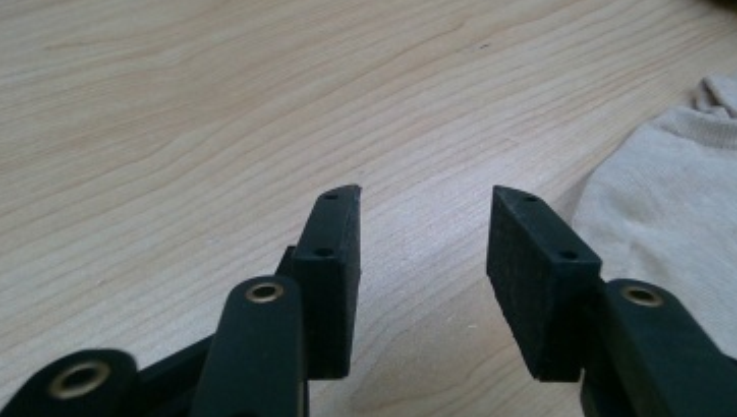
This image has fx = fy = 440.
1. Give me the depth of the surface at 137,346. In m, please.
0.142 meters
2. Compared with the surface at 544,344, is the surface at 117,35 farther from the camera?
yes
3. Depth estimate for the surface at 540,37, please. In m, please.
0.228 meters
4. Depth estimate for the surface at 658,72, please. In m, please.
0.212 meters
